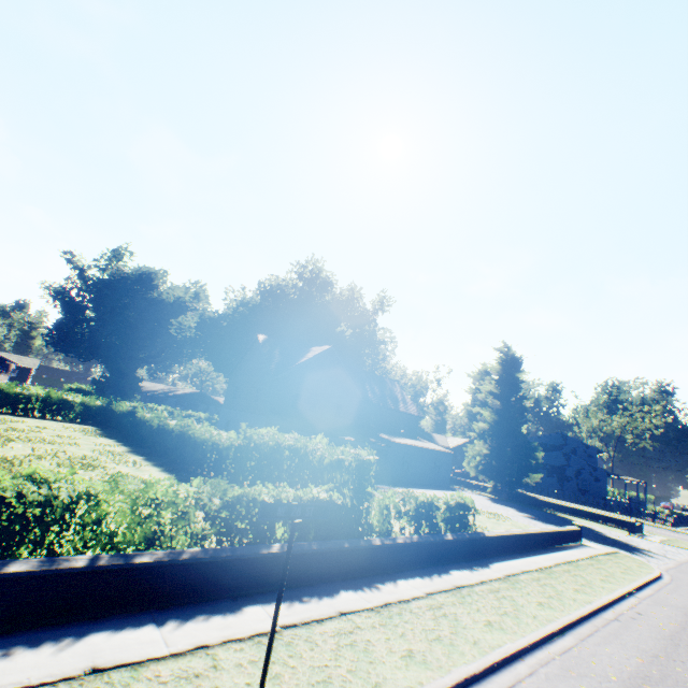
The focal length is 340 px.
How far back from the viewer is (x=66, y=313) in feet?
201

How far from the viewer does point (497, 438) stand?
35875mm

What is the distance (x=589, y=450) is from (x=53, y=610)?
6954 centimetres

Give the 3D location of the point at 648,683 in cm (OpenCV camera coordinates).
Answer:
(563, 626, 635)

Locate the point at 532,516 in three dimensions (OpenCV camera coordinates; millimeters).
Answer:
(13882, 12696, 25312)

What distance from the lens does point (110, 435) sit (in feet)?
83.8

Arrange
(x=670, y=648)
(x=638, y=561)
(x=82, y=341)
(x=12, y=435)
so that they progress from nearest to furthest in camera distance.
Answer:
(x=670, y=648) < (x=638, y=561) < (x=12, y=435) < (x=82, y=341)

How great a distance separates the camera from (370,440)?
3062cm

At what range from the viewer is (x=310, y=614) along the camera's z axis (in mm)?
6309

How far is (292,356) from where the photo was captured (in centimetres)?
3475

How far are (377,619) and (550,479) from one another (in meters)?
54.1

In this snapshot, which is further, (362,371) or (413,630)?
(362,371)

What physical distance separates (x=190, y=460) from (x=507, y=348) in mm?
32701

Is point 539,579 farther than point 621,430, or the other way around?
point 621,430

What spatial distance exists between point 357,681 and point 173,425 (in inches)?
799

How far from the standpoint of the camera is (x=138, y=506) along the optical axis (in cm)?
625

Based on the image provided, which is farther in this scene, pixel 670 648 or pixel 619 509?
pixel 619 509

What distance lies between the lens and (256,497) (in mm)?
7633

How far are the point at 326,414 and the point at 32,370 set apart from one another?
7958 centimetres

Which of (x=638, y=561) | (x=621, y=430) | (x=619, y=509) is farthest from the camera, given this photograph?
(x=621, y=430)

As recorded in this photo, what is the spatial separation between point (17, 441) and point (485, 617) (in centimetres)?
2128

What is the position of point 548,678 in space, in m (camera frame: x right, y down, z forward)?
(3.52, 5.76, 5.92)

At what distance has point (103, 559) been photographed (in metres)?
5.38
